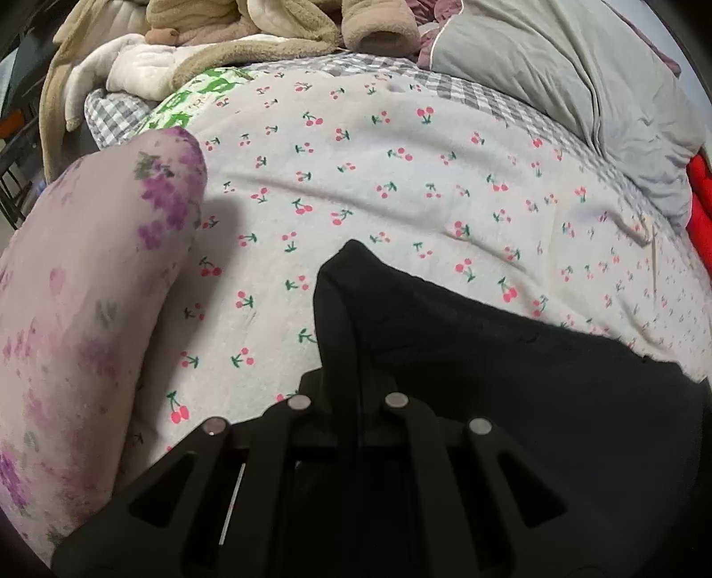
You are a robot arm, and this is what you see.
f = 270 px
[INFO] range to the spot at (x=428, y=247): 17.7 cm
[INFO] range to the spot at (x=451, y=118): 17.9 cm
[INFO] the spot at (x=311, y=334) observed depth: 14.8 cm
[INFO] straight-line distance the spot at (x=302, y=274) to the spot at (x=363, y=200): 6.6 cm
